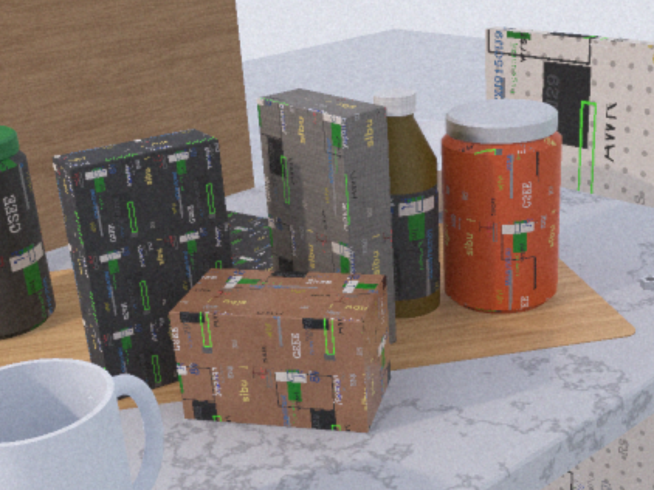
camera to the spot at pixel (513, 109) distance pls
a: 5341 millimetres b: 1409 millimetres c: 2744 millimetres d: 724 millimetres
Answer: d
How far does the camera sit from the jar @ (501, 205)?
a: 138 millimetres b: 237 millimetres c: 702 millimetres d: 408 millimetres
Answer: c
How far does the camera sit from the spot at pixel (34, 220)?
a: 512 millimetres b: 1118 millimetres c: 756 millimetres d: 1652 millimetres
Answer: c
